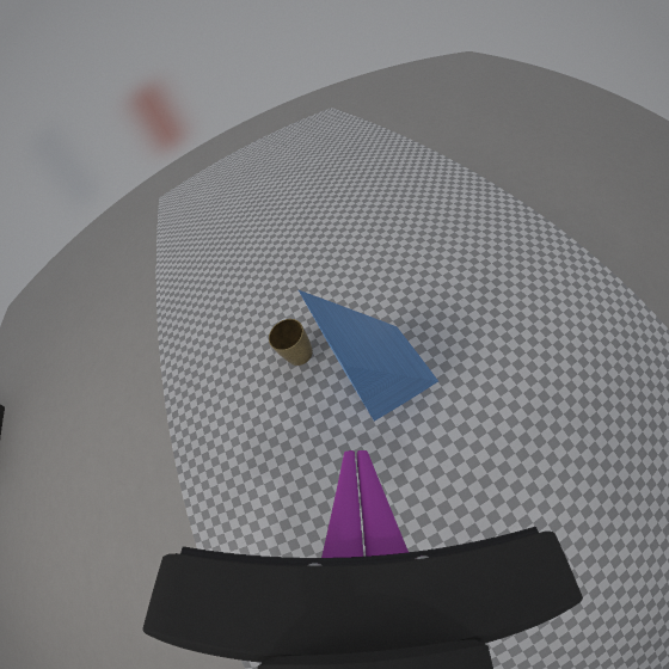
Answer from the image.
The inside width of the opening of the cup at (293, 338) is 4 centimetres.
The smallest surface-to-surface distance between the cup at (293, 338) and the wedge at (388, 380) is 3 centimetres.
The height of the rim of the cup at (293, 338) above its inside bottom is 4 centimetres.
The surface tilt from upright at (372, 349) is 32°.
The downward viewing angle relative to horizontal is 54°.
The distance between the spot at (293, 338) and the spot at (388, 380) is 18 centimetres.
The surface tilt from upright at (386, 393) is 0°.
